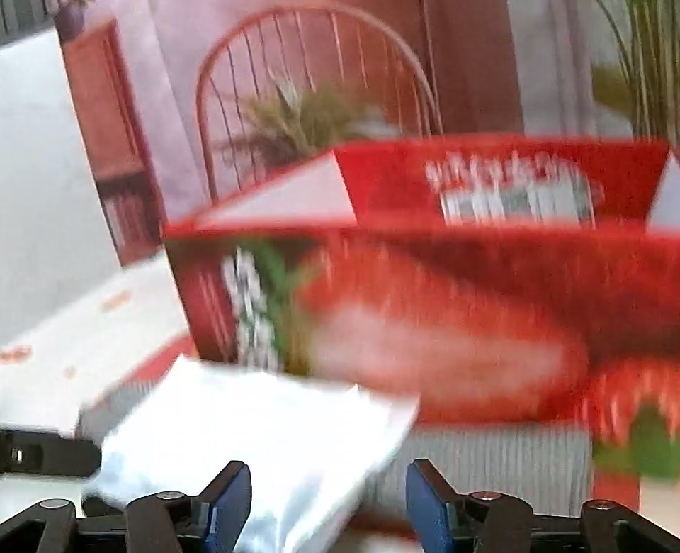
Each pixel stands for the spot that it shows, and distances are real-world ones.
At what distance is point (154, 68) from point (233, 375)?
2.473ft

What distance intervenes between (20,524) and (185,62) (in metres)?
0.897

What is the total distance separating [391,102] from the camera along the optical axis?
0.719 m

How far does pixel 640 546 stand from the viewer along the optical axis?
69 mm

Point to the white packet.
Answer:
[255, 454]

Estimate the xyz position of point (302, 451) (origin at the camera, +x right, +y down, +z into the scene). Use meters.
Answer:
(-0.019, 0.086, 0.251)

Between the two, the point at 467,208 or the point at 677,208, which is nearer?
the point at 677,208

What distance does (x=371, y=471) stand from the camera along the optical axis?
0.234 metres

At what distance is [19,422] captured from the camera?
38.5 centimetres

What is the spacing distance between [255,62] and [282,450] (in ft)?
2.257

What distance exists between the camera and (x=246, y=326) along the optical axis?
320 mm

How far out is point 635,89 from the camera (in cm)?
55.7

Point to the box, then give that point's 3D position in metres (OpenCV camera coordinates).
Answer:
(460, 313), at (0.057, 0.016, 0.245)

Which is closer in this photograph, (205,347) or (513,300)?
(513,300)

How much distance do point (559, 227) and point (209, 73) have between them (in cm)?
76.5

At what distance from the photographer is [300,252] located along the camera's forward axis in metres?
0.276

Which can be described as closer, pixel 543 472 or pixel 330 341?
pixel 543 472

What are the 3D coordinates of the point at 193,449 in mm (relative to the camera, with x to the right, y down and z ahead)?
(-78, 91, 263)

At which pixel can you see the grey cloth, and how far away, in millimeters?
[496,461], 216 millimeters

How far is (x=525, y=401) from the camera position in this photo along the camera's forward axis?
0.245m
